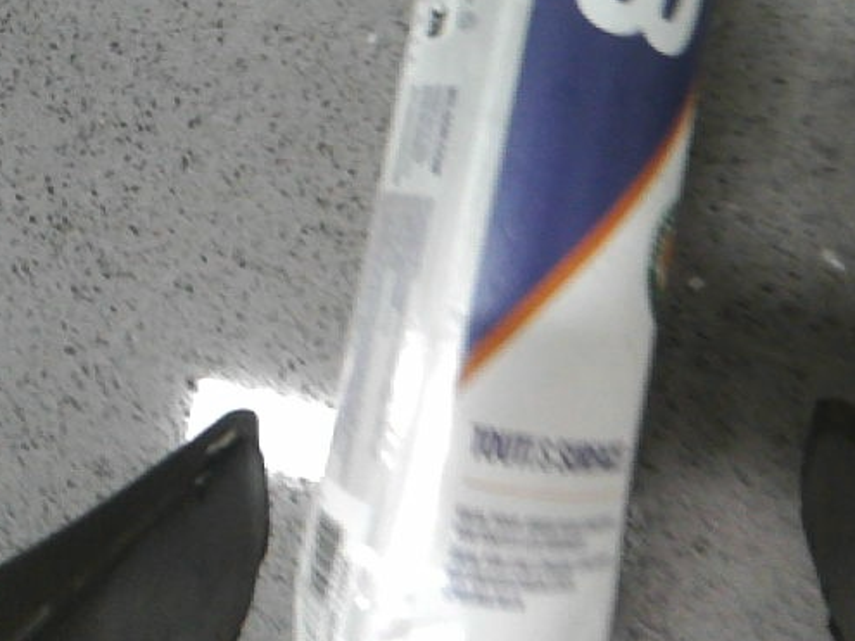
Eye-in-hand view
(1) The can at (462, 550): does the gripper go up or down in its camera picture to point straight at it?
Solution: Down, in its own frame.
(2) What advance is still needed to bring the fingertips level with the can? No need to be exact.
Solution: About 4 centimeters, forward only.
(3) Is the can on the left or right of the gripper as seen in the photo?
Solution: I'd say left.
